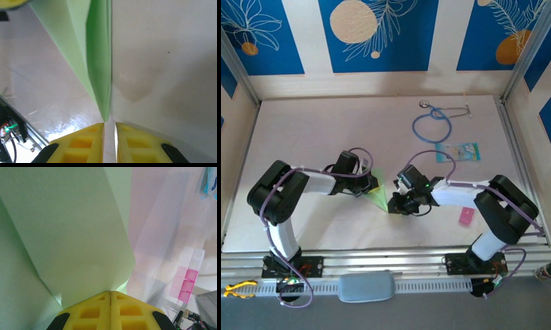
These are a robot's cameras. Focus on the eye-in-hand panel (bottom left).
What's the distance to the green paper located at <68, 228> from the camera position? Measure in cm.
Looking through the camera, the green paper located at <68, 228> is about 5.8 centimeters away.
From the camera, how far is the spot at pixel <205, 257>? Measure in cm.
The camera sees the spot at pixel <205, 257> at a depth of 57.3 centimeters.
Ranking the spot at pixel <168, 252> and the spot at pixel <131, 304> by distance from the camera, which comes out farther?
Between the spot at pixel <168, 252> and the spot at pixel <131, 304>, the object deeper in the scene is the spot at pixel <168, 252>.
